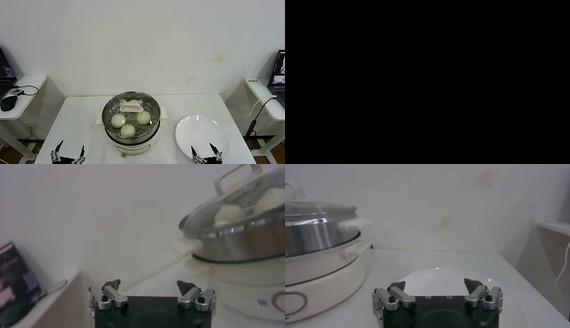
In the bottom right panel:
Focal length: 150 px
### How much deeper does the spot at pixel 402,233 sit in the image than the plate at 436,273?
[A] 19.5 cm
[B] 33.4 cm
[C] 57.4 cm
A

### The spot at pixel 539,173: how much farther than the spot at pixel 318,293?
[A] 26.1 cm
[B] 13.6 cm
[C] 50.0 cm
A

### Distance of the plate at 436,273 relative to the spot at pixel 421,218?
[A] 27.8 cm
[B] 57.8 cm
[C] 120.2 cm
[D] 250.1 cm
A

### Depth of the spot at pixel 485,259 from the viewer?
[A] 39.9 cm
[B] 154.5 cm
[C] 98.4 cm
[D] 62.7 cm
D

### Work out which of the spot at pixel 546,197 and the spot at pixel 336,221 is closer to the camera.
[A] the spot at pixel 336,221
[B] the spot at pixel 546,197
A

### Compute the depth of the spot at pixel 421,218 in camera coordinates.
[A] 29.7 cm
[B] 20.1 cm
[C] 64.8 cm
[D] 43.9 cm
C

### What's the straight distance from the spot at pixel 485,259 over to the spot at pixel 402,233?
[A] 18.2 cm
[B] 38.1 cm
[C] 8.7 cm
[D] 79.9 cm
B

